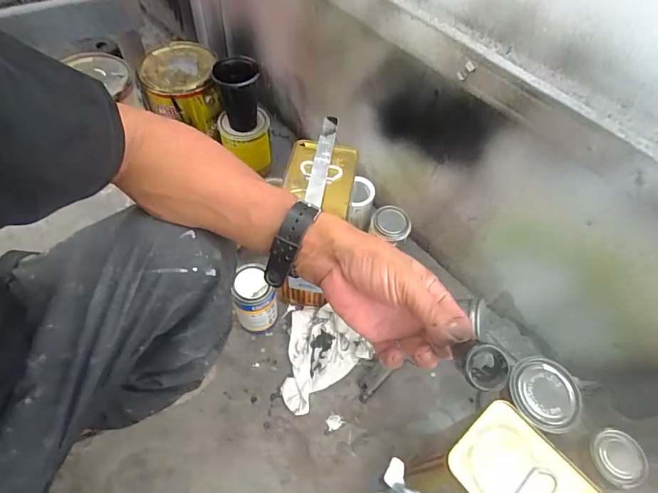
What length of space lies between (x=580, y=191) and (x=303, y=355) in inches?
19.20

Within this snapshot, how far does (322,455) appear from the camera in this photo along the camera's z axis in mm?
637

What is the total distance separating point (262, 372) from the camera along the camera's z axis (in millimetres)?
702

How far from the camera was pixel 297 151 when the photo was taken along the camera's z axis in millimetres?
663

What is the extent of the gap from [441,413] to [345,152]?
0.467m

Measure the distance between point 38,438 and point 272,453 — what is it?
375 mm

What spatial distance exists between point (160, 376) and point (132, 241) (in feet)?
0.522

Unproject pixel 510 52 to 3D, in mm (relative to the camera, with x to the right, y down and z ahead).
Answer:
(224, -239, 498)

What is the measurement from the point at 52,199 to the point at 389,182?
2.052ft

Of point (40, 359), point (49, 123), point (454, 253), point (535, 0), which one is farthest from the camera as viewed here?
point (454, 253)

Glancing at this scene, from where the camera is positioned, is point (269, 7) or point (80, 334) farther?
point (269, 7)

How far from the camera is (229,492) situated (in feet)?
1.982

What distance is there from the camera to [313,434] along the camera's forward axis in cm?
65.6

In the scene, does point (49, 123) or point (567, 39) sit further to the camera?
point (567, 39)

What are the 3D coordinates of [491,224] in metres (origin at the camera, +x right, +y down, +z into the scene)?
(0.277, -0.037, 0.687)

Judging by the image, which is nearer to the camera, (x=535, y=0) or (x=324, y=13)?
(x=535, y=0)

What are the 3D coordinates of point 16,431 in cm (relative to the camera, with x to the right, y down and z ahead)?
(-25.1, 14.8, 32.3)

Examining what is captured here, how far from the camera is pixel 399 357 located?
13.87 inches

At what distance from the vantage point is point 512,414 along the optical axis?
447 millimetres

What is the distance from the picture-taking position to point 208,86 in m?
0.803

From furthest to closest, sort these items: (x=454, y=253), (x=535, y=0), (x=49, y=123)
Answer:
(x=454, y=253) → (x=535, y=0) → (x=49, y=123)

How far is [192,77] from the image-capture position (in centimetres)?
79.2

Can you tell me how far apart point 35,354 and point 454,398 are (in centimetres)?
60.4
